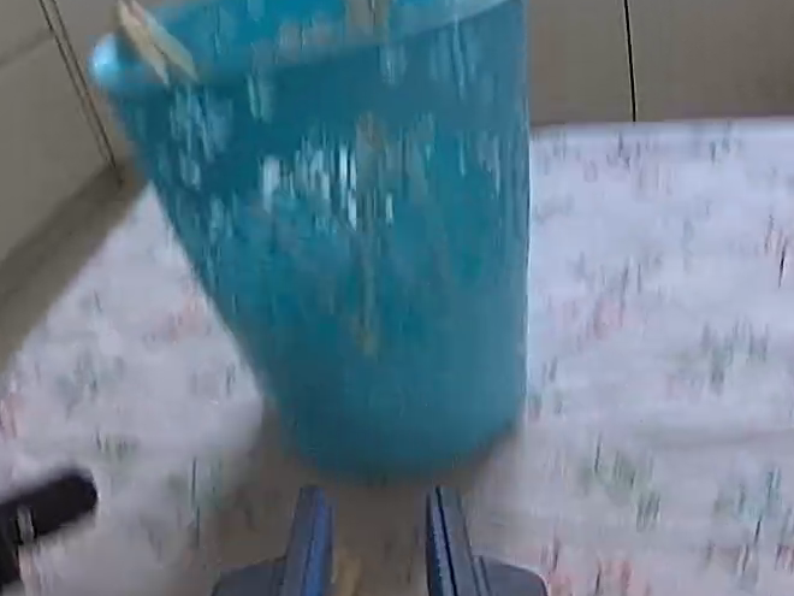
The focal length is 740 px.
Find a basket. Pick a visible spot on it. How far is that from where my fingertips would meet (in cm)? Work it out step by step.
Where the fingertips would meet: pixel (386, 535), depth ≈ 12.9 cm
Basket: pixel (338, 178), depth ≈ 17.7 cm
Ahead = object depth - fingertip depth = 17.7 - 12.9 = 4.8 cm
Right of the fingertips ≈ -1.1 cm
Down from the fingertips ≈ -7.3 cm
Total distance = √(ahead² + right² + down²) = √(4.8² + (-1.1)² + (-7.3)²) = 8.8 cm
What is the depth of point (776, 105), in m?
1.050
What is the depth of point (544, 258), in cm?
34.3
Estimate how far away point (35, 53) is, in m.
1.314
